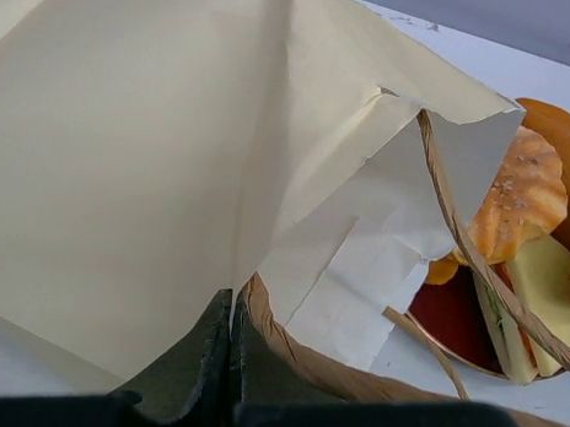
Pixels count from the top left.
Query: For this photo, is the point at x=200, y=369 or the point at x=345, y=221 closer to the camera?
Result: the point at x=200, y=369
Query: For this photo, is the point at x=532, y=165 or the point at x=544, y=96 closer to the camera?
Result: the point at x=532, y=165
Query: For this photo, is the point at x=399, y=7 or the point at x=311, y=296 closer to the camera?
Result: the point at x=311, y=296
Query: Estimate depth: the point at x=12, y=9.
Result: approximately 24.7 centimetres
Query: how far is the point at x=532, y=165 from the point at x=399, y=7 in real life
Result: approximately 30.4 centimetres
